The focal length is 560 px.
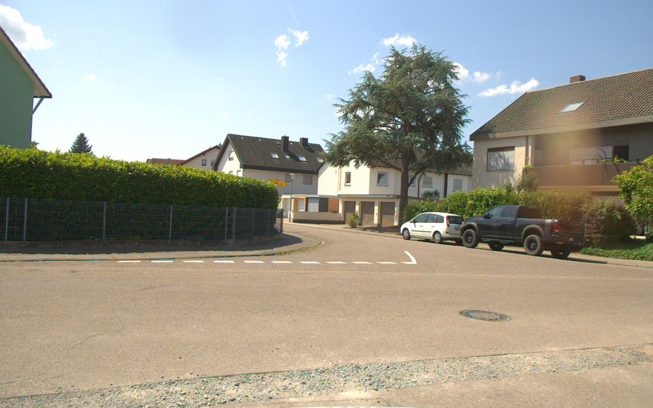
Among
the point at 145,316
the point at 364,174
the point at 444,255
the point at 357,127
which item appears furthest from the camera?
the point at 364,174

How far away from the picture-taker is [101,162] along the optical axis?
53.4 ft

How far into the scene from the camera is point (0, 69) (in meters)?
25.9

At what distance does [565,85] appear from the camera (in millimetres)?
39798

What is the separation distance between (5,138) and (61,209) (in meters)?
13.8

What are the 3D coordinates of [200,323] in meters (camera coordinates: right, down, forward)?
(-1.48, 1.33, 6.57)

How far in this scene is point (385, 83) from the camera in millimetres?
40068

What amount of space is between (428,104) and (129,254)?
86.5 feet

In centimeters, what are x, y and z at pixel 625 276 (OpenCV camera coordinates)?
(786, 181, 1458)

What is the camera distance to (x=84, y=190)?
15.9m

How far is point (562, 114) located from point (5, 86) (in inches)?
1224

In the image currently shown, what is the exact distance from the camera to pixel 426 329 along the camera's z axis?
7.09 m

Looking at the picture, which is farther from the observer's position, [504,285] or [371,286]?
[504,285]

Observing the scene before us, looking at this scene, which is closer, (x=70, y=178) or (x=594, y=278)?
(x=594, y=278)

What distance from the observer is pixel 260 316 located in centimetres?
725

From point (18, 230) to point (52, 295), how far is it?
27.0 feet

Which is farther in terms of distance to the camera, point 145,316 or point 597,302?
point 597,302

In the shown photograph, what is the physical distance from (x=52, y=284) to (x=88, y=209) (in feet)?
25.1

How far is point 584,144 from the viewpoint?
33671 millimetres

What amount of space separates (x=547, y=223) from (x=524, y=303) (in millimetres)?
14693

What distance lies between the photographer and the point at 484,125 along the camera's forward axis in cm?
4043

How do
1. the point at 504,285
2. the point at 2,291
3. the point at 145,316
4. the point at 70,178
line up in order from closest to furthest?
the point at 145,316 < the point at 2,291 < the point at 504,285 < the point at 70,178

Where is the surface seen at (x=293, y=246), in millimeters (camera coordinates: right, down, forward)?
(-1269, 1547, 21351)
